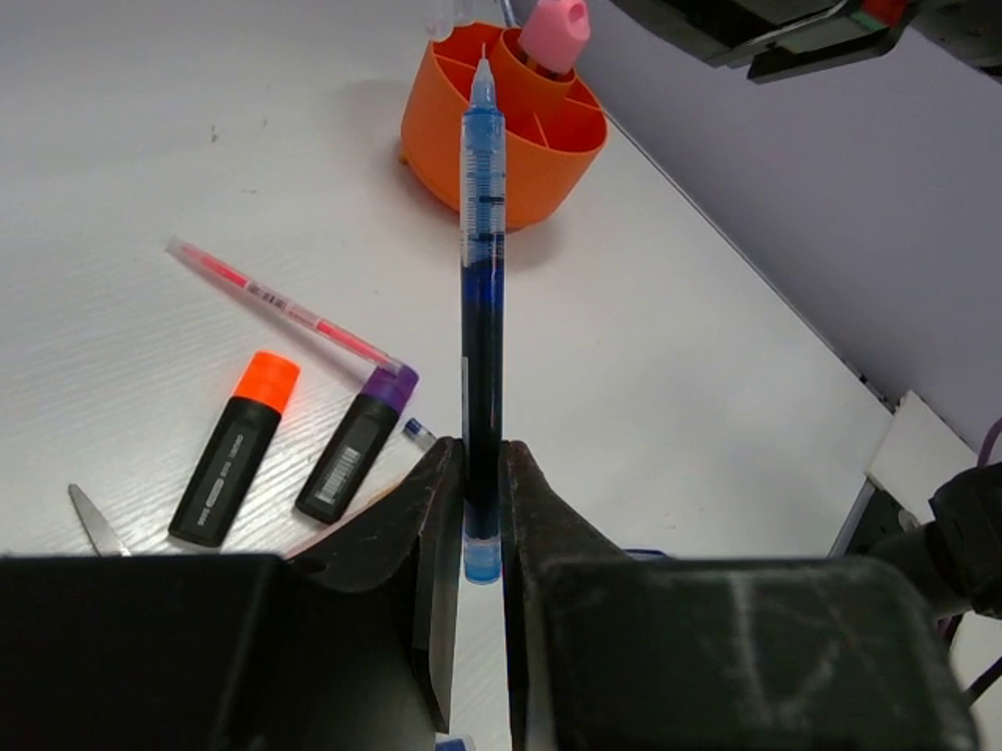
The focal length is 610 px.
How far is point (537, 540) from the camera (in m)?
0.085
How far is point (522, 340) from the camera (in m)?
0.447
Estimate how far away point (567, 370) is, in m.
0.451
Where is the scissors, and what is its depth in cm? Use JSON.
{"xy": [96, 524], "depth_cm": 26.1}
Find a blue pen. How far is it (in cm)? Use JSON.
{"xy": [481, 152], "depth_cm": 13.2}
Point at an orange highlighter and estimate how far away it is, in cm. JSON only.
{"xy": [221, 481], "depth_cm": 28.3}
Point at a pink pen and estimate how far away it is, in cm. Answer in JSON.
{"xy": [179, 249], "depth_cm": 35.4}
